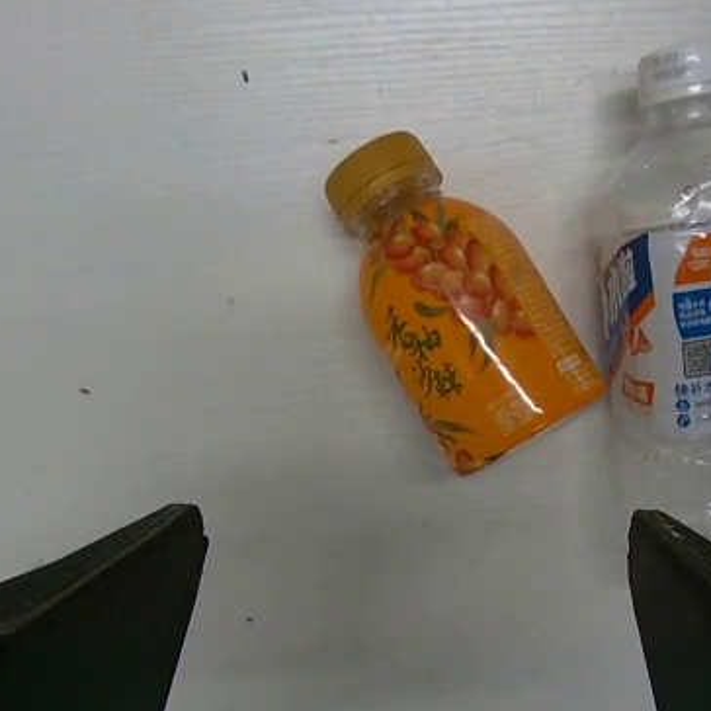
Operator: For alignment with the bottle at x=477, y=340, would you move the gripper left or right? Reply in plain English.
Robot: The lateral correction needed for the bottle at x=477, y=340 is to the right.
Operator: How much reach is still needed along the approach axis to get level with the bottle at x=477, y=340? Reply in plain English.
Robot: The remaining forward travel before the fingers are even with the bottle at x=477, y=340 is 10.0cm.
